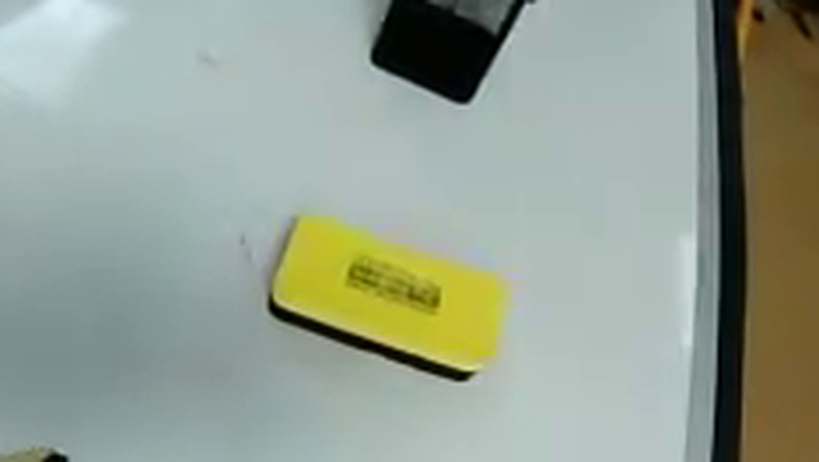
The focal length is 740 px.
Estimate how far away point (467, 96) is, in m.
0.461
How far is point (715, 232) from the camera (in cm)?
47.9
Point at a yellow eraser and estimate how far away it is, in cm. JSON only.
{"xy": [386, 299], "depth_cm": 34.0}
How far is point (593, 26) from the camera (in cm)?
56.8
